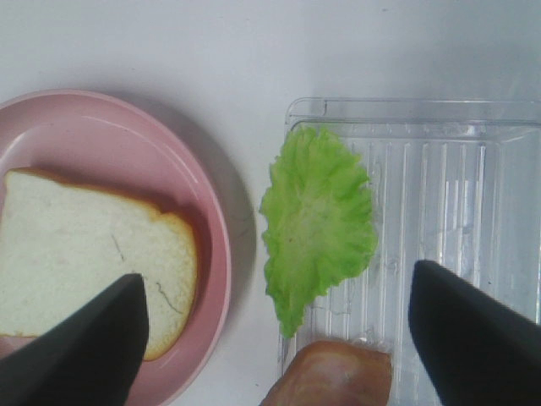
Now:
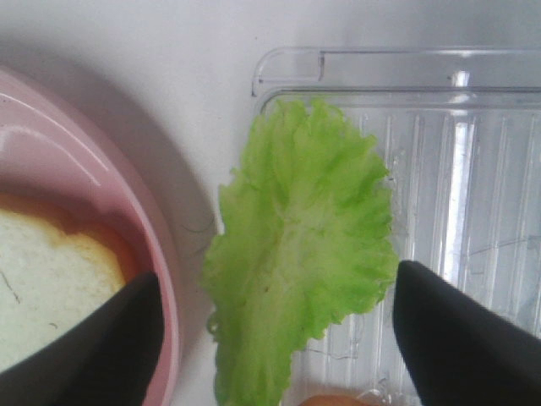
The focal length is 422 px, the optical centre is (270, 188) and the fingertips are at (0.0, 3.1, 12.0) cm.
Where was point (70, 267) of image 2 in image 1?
[161, 236]
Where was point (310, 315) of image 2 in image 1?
[317, 277]
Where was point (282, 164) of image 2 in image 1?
[301, 166]
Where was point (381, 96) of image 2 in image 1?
[364, 128]
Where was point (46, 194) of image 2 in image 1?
[145, 191]
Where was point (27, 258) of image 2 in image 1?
[133, 229]
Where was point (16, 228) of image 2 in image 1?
[129, 209]
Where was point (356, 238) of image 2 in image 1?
[348, 223]
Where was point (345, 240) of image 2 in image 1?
[340, 224]
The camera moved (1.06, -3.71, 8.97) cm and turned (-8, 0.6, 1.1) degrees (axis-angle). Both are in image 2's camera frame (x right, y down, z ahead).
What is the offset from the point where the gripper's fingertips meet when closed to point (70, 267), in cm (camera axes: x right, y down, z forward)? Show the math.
In image 1: (161, 236)
Lens distortion: small
Corrected for the turn = (161, 236) rotated by (8, -0.6, -1.1) degrees = (157, 179)
Disparity in y = 179 - 267 = -88 px
Pixels from centre = 179 - 188 = -9 px
Depth = (focal length × move down - pixels from centre × move ahead) / disparity = (422 × (-3.71) - (-9) × 8.97) / (-88) = (-1565.62 - (-80.73)) / (-88) = -1484.89 / (-88) = 16.9 cm
Right of the camera = (x - centre x) × depth / focal length = (70 - 270) × 16.9 / 422 = -8.0 cm
Down from the camera = (y - centre y) × depth / focal length = (267 - 188) × 16.9 / 422 = 3.2 cm
From the fingertips = (right, down, depth) - fingertips = (-8.0, 3.2, 16.9) - (0.0, 3.1, 12.0) = (-8.0, 0.1, 4.9) cm
Would the fingertips close on that exact spot? no
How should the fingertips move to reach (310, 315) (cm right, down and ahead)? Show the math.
In image 1: (317, 277)
Lens distortion: small
Corrected for the turn = (317, 277) rotated by (8, -0.6, -1.1) degrees = (313, 216)
Disparity in y = 216 - 315 = -99 px
Pixels from centre = 216 - 188 = 28 px
Depth = (focal length × move down - pixels from centre × move ahead) / disparity = (422 × (-3.71) - 28 × 8.97) / (-99) = (-1565.62 - 251.16) / (-99) = -1816.78 / (-99) = 18.4 cm
Right of the camera = (x - centre x) × depth / focal length = (310 - 270) × 18.4 / 422 = 1.7 cm
Down from the camera = (y - centre y) × depth / focal length = (315 - 188) × 18.4 / 422 = 5.5 cm
From the fingertips = (right, down, depth) - fingertips = (1.7, 5.5, 18.4) - (0.0, 3.1, 12.0) = (1.7, 2.4, 6.4) cm
Would the fingertips close on that exact spot? no
